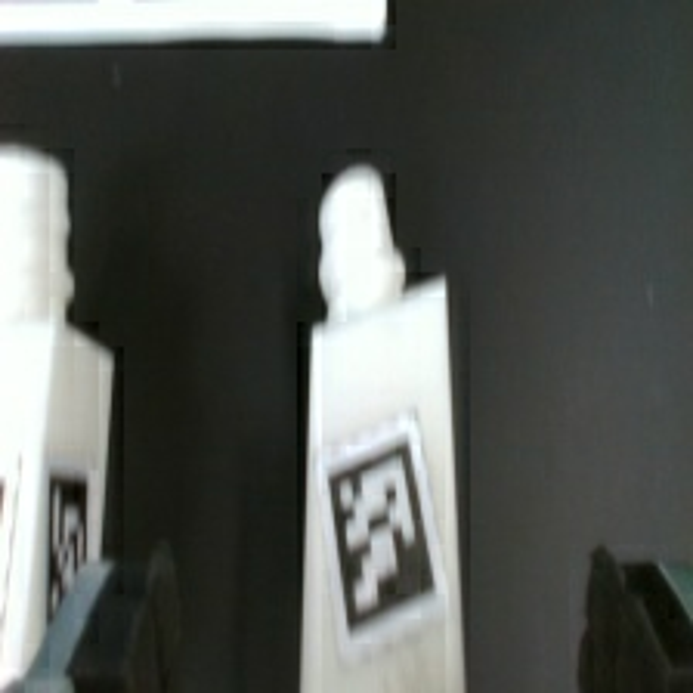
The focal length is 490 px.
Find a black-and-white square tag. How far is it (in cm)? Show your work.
Pixel: (385, 558)
Opposite edges: (327, 543), (434, 526)
Size in pixels = sqrt((434 - 327)**2 + (543 - 526)**2) = 108 px
True size ~ 2.4 cm
Distance = focal length * true size / size in pixels = 490 * 2.4 / 108 = 10.9 cm
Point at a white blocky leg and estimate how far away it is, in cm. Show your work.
Pixel: (382, 580)
Opposite edges: (310, 430), (450, 430)
Size in pixels = 450 - 310 = 140 px
True size ~ 3.3 cm
Distance = focal length * true size / size in pixels = 490 * 3.3 / 140 = 11.6 cm
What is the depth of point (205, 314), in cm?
16.0
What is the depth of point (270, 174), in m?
0.17
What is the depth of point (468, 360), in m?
0.16
